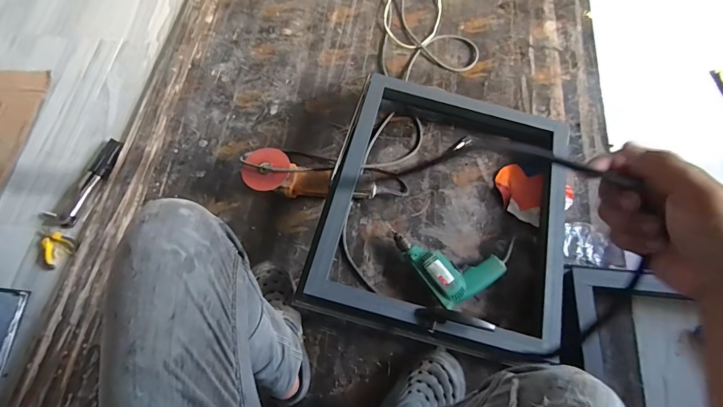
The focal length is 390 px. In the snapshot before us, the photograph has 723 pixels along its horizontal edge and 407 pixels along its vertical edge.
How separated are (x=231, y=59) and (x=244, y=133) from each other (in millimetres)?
256

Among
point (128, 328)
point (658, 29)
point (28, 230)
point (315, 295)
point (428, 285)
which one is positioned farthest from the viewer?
point (658, 29)

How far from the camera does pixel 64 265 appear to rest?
0.895 metres

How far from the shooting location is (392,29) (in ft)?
3.719

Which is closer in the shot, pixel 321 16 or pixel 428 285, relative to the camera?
pixel 428 285

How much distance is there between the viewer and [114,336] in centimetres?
37.5

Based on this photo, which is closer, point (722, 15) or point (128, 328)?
point (128, 328)

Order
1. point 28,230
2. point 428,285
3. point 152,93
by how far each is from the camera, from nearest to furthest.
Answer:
1. point 428,285
2. point 28,230
3. point 152,93

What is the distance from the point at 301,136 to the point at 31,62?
2.900ft

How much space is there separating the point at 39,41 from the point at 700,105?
76.94 inches

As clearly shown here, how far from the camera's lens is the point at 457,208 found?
0.903 m

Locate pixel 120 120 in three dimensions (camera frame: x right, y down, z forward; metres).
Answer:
(-0.647, -0.223, 1.043)

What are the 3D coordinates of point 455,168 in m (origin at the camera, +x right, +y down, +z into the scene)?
(0.229, -0.084, 0.948)

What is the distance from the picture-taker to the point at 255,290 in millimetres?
530

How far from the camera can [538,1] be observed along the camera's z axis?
3.840 feet

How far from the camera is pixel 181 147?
99.0 cm

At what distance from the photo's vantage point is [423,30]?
3.688 feet

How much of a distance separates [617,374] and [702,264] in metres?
0.614

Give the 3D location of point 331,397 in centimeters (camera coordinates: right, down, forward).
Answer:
(-5.8, 37.2, 74.7)

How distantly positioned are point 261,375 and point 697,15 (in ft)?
5.028

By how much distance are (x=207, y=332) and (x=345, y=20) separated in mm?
1021

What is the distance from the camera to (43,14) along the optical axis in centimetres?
122.8

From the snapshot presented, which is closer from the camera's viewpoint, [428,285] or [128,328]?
[128,328]
